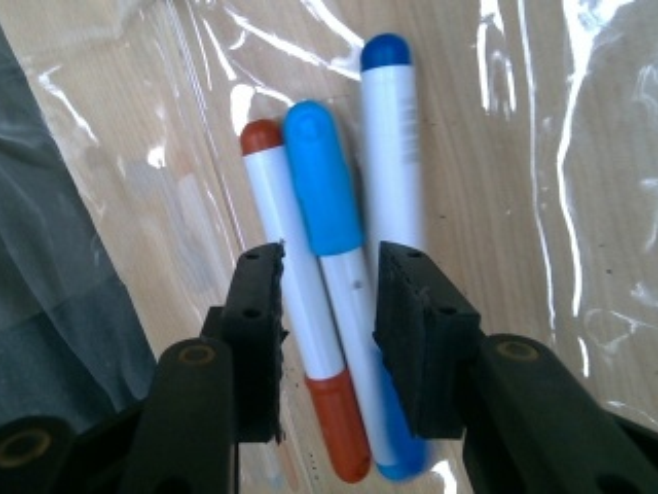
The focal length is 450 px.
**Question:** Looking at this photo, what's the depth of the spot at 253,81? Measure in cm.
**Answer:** The spot at 253,81 sits about 14.7 centimetres away.

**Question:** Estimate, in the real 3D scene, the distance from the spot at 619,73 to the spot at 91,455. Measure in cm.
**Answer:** I get 15.1 centimetres.

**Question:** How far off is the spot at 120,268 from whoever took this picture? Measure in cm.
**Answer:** Somewhere near 18.0 centimetres.

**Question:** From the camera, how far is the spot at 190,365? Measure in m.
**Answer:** 0.067 metres, roughly.

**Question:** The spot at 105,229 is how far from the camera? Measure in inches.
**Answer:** Roughly 6.9 inches.

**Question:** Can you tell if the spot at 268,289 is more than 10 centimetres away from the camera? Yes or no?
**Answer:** no

